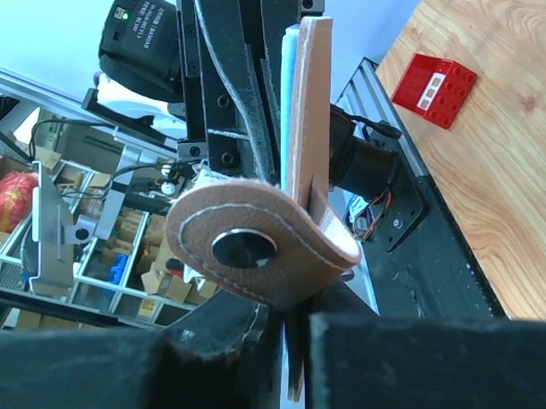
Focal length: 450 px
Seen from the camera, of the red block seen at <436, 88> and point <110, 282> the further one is point <110, 282>.
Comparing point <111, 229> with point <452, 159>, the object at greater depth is point <111, 229>.
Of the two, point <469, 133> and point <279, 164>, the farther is point <469, 133>.
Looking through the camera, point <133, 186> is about 90 cm away.
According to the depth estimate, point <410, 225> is 45 cm from the camera.
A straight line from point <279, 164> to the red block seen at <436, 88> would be 32 cm long.
